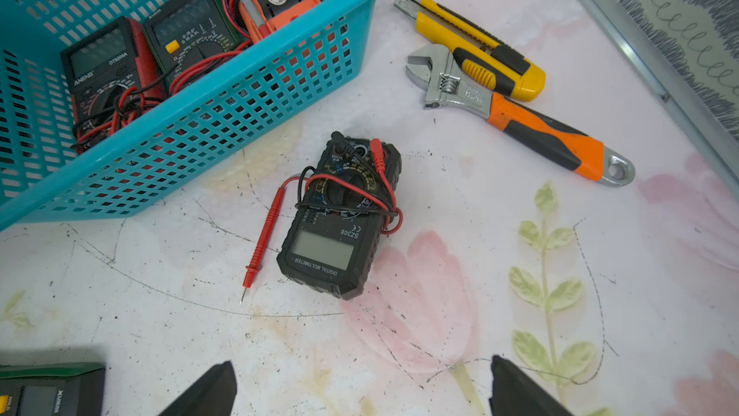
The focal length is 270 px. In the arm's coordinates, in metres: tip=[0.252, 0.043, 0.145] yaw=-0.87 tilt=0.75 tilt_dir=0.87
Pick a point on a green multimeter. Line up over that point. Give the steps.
Green multimeter: pixel (36, 407)
Going straight down, the gripper lands at: (384, 336)
Gap right in the picture ≈ -0.286 m
Gap up in the picture ≈ -0.055 m
Picture right, in the arm's axes = (cos(yaw), sin(yaw)) = (cos(-0.87), sin(-0.87)) = (0.645, -0.764)
Picture up, in the arm's axes = (-sin(yaw), cos(yaw)) = (0.764, 0.645)
Move = gap right * picture right + gap up * picture up = -0.286 * (0.645, -0.764) + (-0.055) * (0.764, 0.645) = (-0.226, 0.183) m
Target = tip + move = (0.252, 0.043) + (-0.226, 0.183) = (0.026, 0.226) m
Length of the move = sqrt((-0.226)^2 + 0.183^2) = 0.291 m
Lined up before moving (within 0.02 m)? 0.291 >= 0.02, so no
